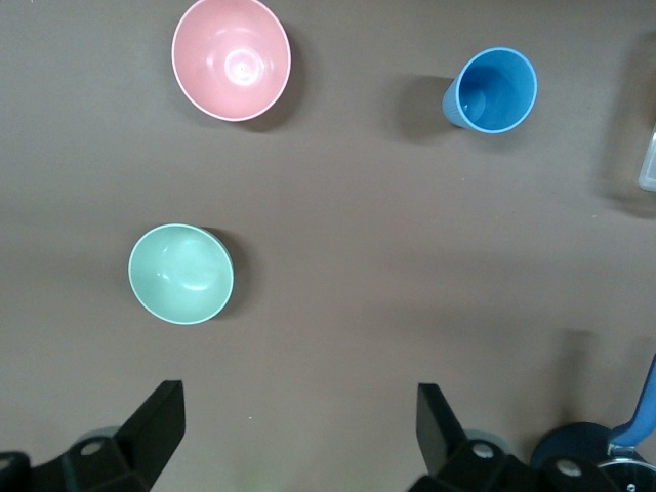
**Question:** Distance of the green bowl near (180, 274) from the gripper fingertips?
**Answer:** The fingertips are 44.2cm from the green bowl.

